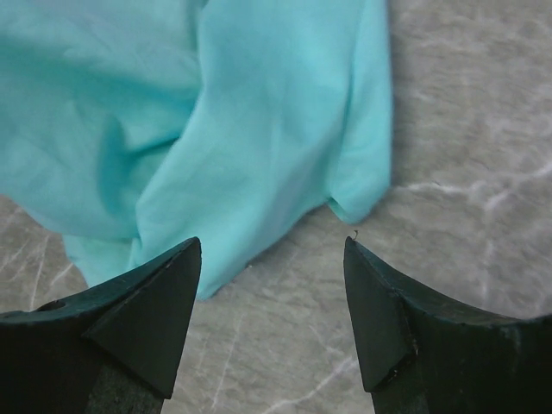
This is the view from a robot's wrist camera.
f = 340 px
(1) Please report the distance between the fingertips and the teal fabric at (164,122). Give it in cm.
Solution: roughly 15 centimeters
